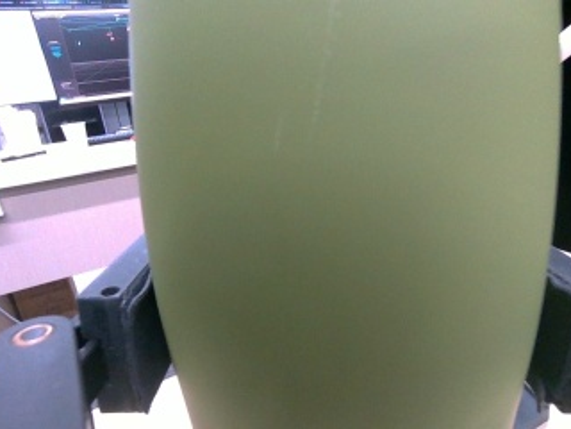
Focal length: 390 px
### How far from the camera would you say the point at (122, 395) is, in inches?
3 inches

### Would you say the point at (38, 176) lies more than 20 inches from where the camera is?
yes

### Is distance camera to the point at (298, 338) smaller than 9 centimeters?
yes

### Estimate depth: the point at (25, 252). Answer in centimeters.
133 centimeters

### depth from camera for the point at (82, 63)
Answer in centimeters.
158 centimeters

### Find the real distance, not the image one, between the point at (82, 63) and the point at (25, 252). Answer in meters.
0.78 meters

